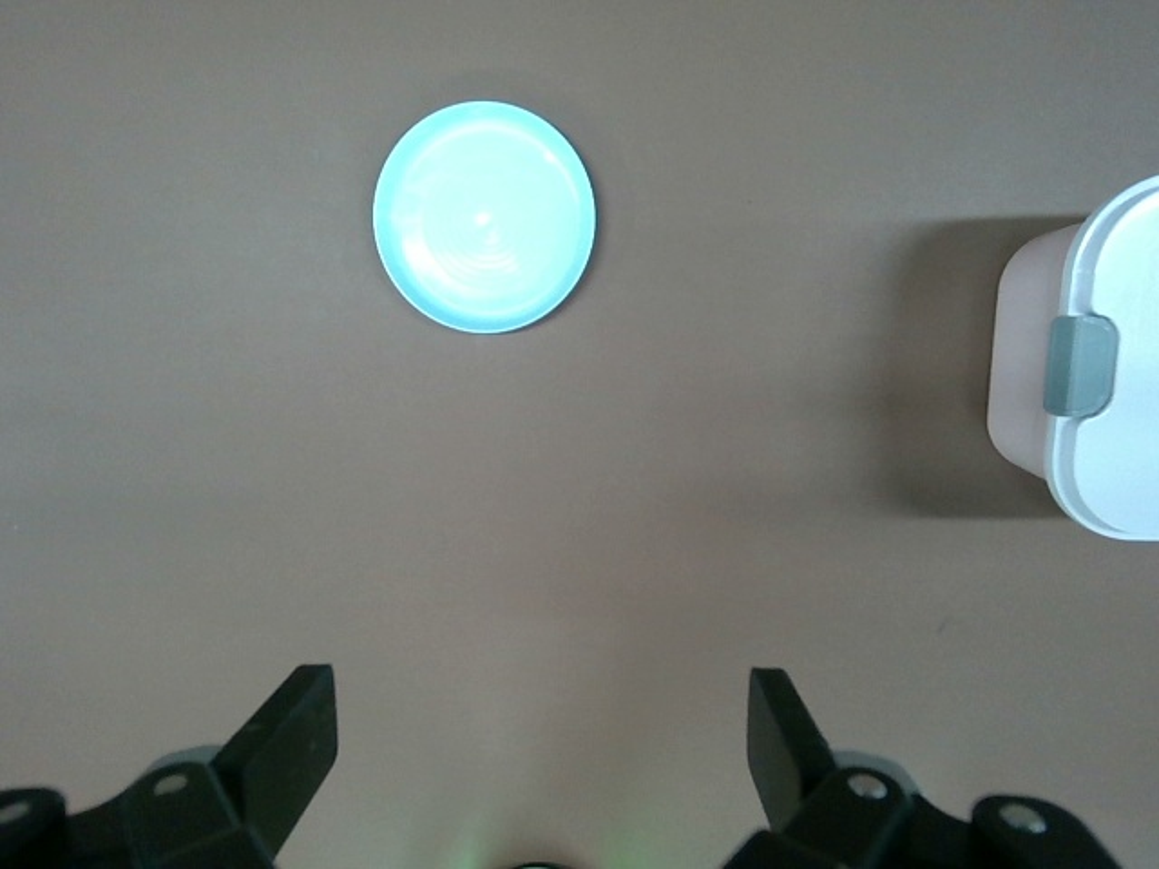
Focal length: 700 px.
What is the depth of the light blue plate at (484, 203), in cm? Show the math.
Physical span ~ 18.5 cm
Edge pixels: (484, 102), (484, 332)
Span in the image = 332 - 102 = 230 px
Depth = focal length * physical span / span in the image = 700 * 18.5 / 230 = 56.3 cm
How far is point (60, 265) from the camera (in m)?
0.620
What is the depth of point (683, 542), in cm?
64.0
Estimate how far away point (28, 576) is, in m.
0.676
